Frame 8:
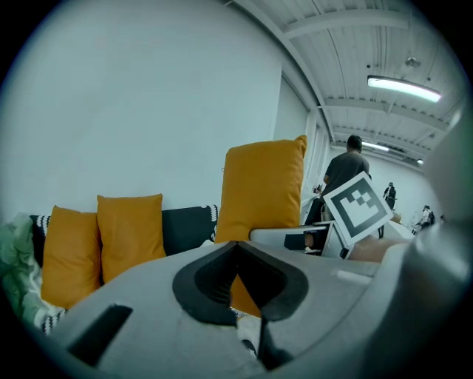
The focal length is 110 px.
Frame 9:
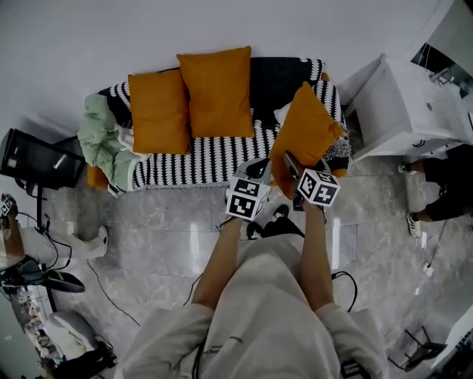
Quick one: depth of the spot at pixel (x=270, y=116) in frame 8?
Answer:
109.6cm
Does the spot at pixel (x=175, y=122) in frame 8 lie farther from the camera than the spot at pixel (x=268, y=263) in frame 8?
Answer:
Yes
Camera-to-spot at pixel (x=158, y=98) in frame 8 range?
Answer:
47.1cm
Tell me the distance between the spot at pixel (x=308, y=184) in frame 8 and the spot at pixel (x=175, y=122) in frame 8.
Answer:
374.6cm
